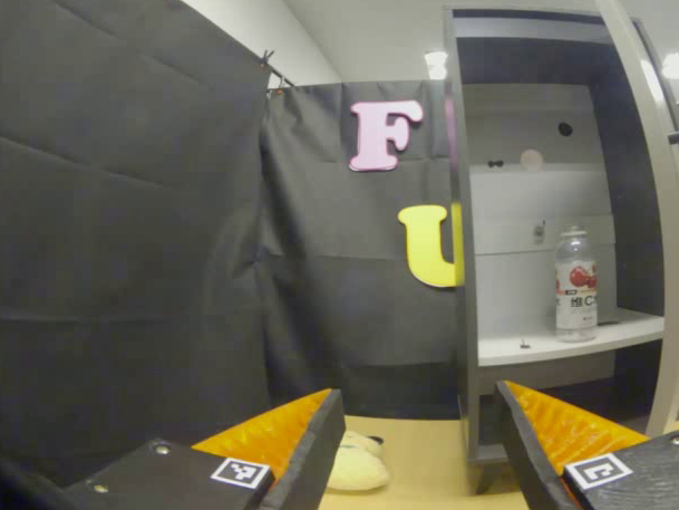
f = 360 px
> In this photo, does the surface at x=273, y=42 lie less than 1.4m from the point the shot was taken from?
no
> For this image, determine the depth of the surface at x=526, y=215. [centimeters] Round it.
Its depth is about 67cm.
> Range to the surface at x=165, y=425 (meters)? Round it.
It's 0.74m away.
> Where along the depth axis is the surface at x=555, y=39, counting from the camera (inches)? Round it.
Somewhere near 17in.
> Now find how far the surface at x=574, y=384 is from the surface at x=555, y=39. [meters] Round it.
I'd say 0.80m.
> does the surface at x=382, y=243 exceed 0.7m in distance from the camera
yes
